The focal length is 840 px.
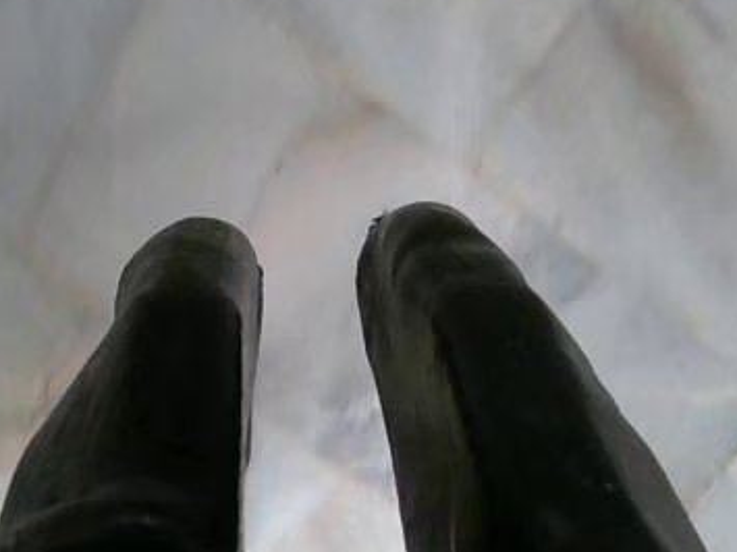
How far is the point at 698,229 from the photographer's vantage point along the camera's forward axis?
0.709m

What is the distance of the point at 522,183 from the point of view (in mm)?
682

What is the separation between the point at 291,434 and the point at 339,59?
29.4cm

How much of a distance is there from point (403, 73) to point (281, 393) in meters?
0.267

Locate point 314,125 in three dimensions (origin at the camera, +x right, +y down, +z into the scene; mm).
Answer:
(-43, -115, 652)

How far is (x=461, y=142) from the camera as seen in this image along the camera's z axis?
67.4 cm

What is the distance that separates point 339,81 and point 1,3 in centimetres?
26.4

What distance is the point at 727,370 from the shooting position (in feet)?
2.343

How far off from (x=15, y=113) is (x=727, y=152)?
0.565 m

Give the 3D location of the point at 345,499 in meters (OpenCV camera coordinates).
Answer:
(-0.019, 0.177, 0.652)

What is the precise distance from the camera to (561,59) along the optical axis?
691 millimetres

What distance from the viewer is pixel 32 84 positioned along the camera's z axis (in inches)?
24.31

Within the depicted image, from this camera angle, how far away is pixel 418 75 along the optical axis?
26.33 inches

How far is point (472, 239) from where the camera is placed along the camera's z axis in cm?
11.0

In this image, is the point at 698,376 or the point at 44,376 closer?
the point at 44,376

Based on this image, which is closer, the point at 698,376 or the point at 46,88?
the point at 46,88

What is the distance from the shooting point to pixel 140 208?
24.65 inches

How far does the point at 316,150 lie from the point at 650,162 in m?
0.271

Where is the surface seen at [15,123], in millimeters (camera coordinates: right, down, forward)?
(-267, -116, 614)

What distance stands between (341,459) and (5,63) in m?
0.399
